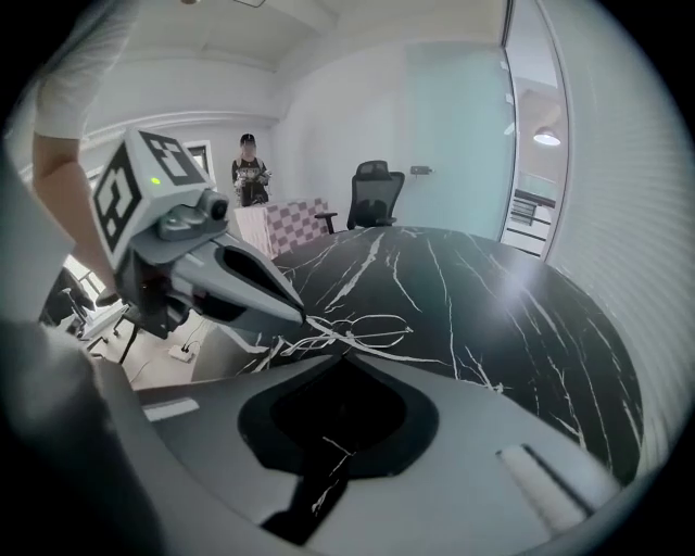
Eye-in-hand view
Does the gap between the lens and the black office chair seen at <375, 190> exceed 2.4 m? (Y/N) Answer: N
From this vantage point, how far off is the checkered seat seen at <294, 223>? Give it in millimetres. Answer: 1289
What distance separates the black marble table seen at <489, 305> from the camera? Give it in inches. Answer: 7.9
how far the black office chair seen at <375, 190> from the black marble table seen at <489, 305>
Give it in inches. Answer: 56.1
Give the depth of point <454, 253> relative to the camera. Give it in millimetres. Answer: 364
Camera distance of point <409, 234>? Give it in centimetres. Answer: 50.6
